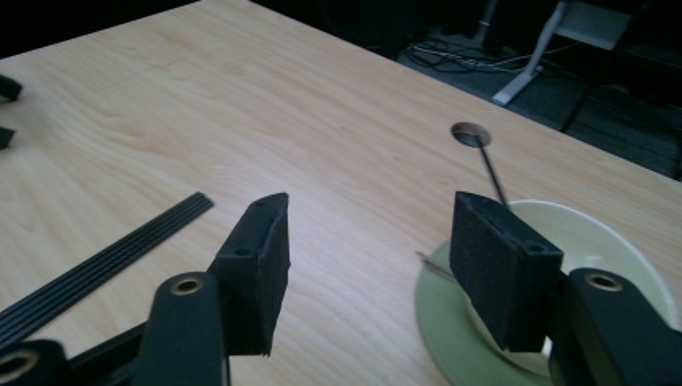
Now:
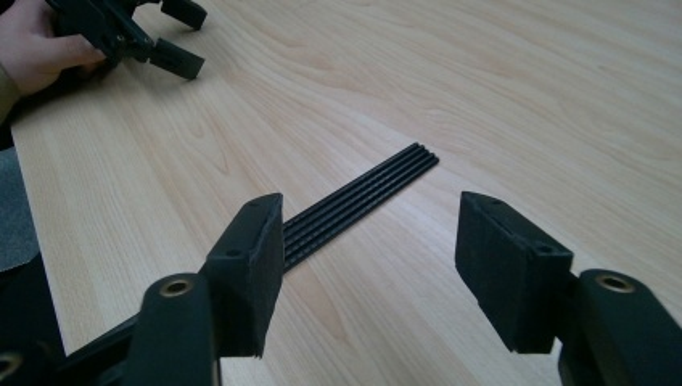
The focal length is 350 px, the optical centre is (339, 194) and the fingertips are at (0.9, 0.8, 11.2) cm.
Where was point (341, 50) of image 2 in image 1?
[153, 119]
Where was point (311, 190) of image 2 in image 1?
[108, 236]
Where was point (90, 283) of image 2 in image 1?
out of view
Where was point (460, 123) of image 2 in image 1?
[236, 173]
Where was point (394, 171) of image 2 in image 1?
[178, 214]
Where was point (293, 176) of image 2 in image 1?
[94, 226]
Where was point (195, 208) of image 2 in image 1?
out of view
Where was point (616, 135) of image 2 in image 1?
[339, 175]
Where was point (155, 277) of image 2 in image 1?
out of view
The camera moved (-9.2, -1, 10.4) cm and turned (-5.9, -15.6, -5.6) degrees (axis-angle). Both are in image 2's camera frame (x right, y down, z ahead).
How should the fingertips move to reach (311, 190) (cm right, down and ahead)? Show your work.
In image 1: (108, 236)
Lens distortion: small
Corrected for the turn = (108, 236) rotated by (5.9, 15.6, 5.6) degrees = (226, 181)
Parallax in x = 226 - 311 = -85 px
Pixels from centre = 226 - 339 = -113 px
Depth = (focal length · move right - pixels from centre · move ahead) / parallax = (350 · (-9.2) - (-113) · 10.4) / (-85) = (-3220 - (-1175.2)) / (-85) = -2044.8 / (-85) = 24.1 cm
Right of the camera = (x - centre x) · depth / focal length = (311 - 339) · 24.1 / 350 = -1.9 cm
Down from the camera = (y - centre y) · depth / focal length = (190 - 194) · 24.1 / 350 = -0.3 cm
From the fingertips = (right, down, depth) - fingertips = (-1.9, -0.3, 24.1) - (0.9, 0.8, 11.2) = (-2.8, -1.1, 12.9) cm
Between the fingers? no
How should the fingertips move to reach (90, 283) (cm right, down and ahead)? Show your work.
In image 1: out of view, so can't triangulate
Depth by eye ≈ 20.6 cm
Right of the camera ≈ -14.8 cm
Down from the camera ≈ 5.3 cm
From the fingertips = (right, down, depth) - fingertips = (-14.8, 5.3, 20.6) - (0.9, 0.8, 11.2) = (-15.7, 4.5, 9.4) cm
Between the fingers? no
